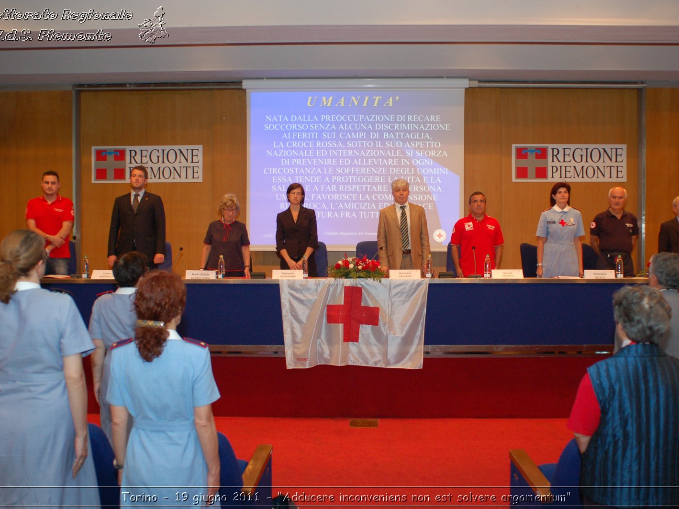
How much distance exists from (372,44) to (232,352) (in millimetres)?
3875

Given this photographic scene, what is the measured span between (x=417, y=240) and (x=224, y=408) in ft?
7.01

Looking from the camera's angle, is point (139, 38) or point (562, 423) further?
point (139, 38)

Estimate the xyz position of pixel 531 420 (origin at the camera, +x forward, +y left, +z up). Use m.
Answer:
(3.75, -1.38, -1.19)

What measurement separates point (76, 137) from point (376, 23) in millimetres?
4000

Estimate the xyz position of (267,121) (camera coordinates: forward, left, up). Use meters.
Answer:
(6.28, 0.85, 1.59)

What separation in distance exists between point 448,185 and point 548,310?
287 centimetres

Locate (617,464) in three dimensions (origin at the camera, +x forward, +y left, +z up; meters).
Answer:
(1.39, -0.74, -0.56)

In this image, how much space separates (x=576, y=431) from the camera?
143cm

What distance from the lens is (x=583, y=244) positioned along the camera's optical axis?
5.43 meters

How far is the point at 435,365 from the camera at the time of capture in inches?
148

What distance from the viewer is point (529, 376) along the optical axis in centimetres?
375

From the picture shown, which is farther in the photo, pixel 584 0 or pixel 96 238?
pixel 96 238

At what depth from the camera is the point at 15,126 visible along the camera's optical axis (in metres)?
6.74

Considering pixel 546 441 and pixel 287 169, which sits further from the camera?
pixel 287 169

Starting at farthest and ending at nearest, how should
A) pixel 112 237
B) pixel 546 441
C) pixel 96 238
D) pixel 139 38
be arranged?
pixel 96 238, pixel 139 38, pixel 112 237, pixel 546 441

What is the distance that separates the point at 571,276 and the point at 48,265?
4499 mm

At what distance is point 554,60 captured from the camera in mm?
5886

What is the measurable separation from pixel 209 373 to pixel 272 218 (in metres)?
4.83

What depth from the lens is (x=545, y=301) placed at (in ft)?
12.1

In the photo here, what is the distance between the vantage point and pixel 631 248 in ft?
16.6

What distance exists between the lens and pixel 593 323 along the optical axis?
12.1 feet

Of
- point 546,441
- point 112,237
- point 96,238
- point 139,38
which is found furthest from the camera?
point 96,238
